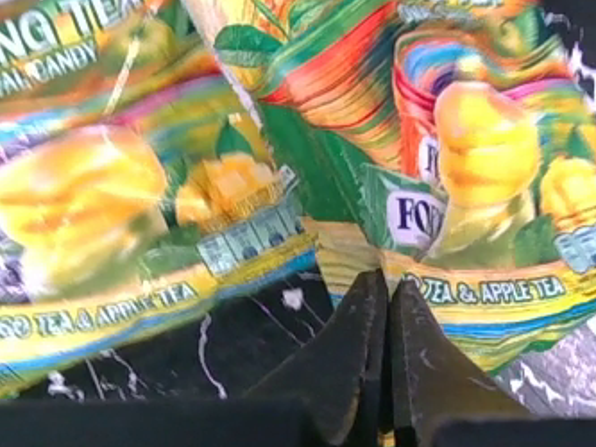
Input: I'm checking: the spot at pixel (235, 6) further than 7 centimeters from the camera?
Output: Yes.
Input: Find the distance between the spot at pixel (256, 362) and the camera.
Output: It's roughly 23.1 centimeters from the lens.
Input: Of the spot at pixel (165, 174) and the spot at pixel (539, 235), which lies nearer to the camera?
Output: It's the spot at pixel (539, 235).
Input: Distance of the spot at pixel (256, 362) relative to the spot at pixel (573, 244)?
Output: It's about 10.8 centimeters.
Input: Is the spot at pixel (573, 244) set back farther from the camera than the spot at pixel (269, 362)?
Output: Yes.
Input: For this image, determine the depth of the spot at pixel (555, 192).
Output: Maybe 18.2 centimeters.
